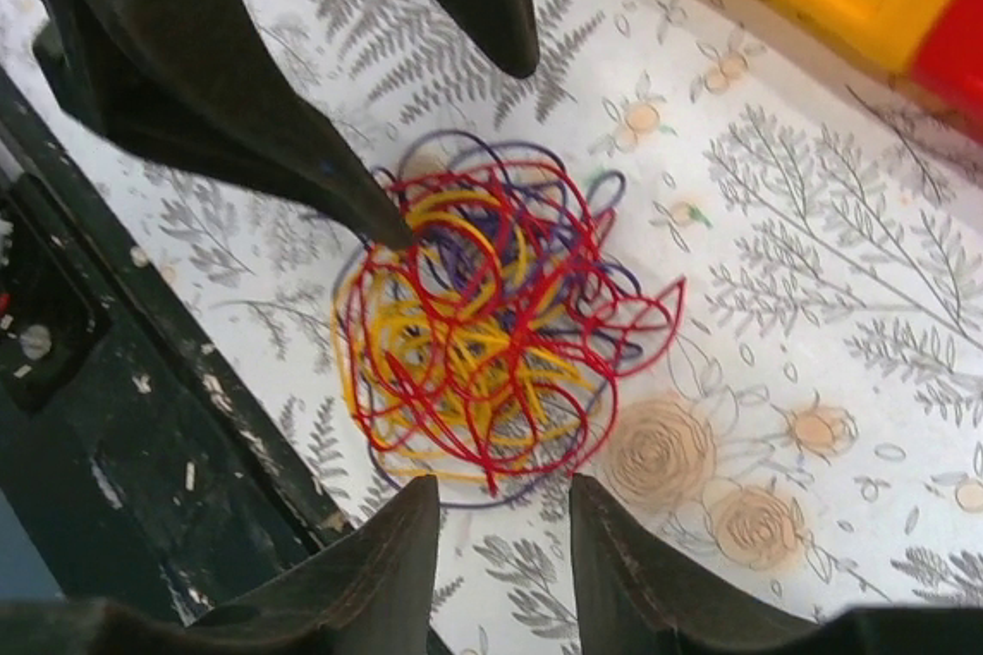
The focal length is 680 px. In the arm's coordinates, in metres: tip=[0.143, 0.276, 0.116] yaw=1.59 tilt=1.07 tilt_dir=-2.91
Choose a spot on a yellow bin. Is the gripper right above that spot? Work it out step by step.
Yellow bin: at (880, 19)
Going straight down, the gripper lands at: (606, 501)
Error right in the image ≈ 0.094 m
Error up in the image ≈ 0.140 m
Image right, in the arm's axes = (cos(yaw), sin(yaw)) = (cos(1.59), sin(1.59)) = (-0.019, 1.000)
Image up, in the arm's axes = (-sin(yaw), cos(yaw)) = (-1.000, -0.019)
Move = error right × image right + error up × image up = 0.094 × (-0.019, 1.000) + 0.140 × (-1.000, -0.019) = (-0.142, 0.091) m
New position = tip + move = (0.143, 0.276) + (-0.142, 0.091) = (0.001, 0.367) m
Length of the move = √((-0.142)² + 0.091²) = 0.169 m
Lined up (within 0.02 m)? 0.169 ≥ 0.02, so no
